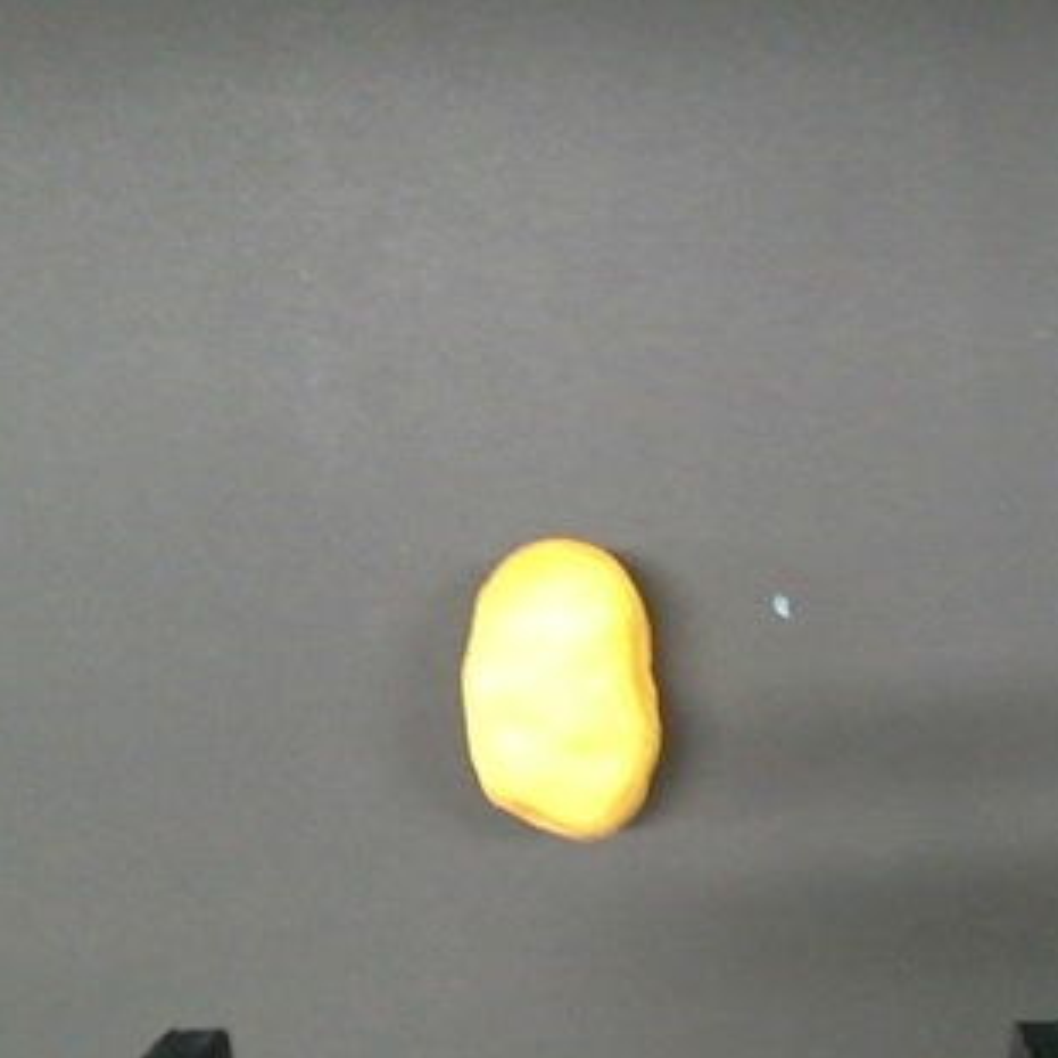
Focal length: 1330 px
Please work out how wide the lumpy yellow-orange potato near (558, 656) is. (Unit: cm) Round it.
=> 6
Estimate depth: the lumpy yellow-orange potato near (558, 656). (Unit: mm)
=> 396
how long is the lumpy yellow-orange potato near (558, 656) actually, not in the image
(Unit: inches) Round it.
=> 4
